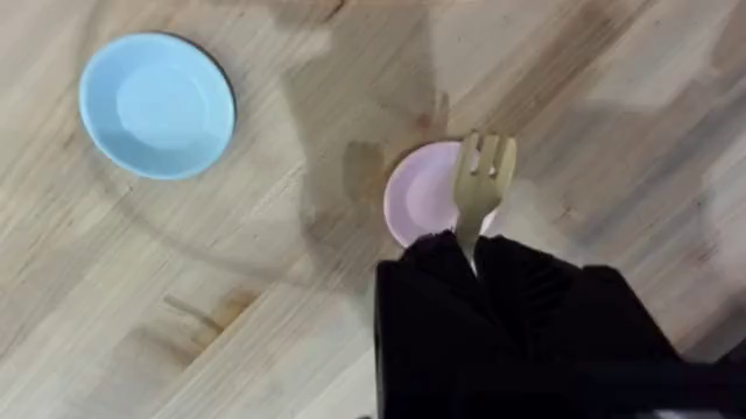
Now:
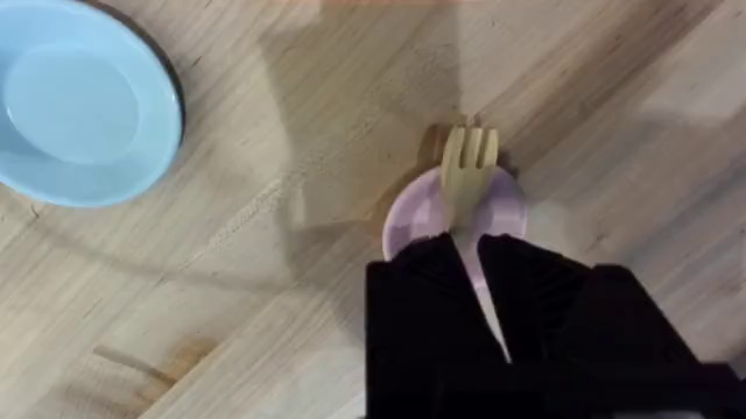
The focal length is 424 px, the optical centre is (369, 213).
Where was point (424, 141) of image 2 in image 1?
[413, 129]
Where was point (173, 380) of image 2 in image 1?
[221, 327]
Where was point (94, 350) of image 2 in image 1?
[164, 299]
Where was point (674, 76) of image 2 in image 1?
[611, 72]
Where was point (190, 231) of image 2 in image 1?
[238, 201]
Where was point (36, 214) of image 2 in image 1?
[131, 188]
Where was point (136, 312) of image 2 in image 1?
[197, 267]
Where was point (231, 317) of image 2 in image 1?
[267, 273]
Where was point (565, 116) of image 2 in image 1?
[525, 107]
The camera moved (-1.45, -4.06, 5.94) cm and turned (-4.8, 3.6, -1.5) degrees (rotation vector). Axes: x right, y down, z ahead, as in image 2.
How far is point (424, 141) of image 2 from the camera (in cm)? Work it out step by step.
In image 1: (413, 129)
Lens distortion: small
Corrected for the turn = (413, 129) rotated by (4.8, -3.6, 1.5) degrees = (390, 93)
Disparity in y = 93 - 141 = -48 px
Pixels from centre = 93 - 213 = -120 px
Depth = (focal length * move down - pixels from centre * move ahead) / disparity = (424 * (-4.06) - (-120) * 5.94) / (-48) = (-1721.44 - (-712.8)) / (-48) = -1008.64 / (-48) = 21.0 cm
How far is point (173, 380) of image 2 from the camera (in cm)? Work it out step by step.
In image 1: (221, 327)
Lens distortion: small
Corrected for the turn = (221, 327) rotated by (4.8, -3.6, 1.5) degrees = (191, 288)
Disparity in y = 288 - 380 = -92 px
Pixels from centre = 288 - 213 = 75 px
Depth = (focal length * move down - pixels from centre * move ahead) / disparity = (424 * (-4.06) - 75 * 5.94) / (-92) = (-1721.44 - 445.5) / (-92) = -2166.94 / (-92) = 23.6 cm
